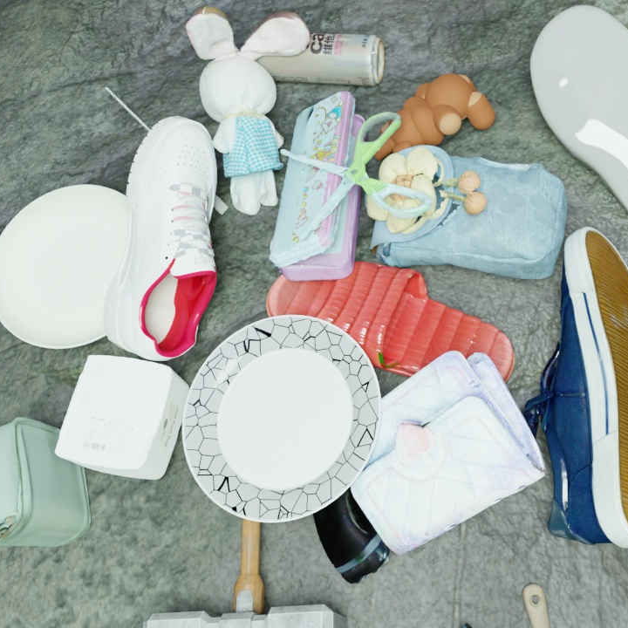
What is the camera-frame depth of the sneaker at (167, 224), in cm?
76.8
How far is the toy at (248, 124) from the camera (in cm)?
84.7
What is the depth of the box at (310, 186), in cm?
80.2
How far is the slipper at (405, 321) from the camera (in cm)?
76.3
